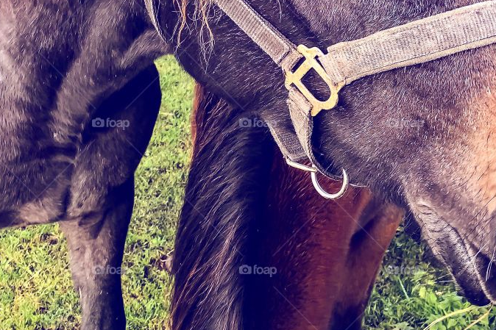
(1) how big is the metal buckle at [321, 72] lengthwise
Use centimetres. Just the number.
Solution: 5.1
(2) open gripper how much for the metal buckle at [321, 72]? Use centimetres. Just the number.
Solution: 3.1
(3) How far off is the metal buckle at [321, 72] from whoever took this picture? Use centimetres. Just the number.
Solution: 69.1
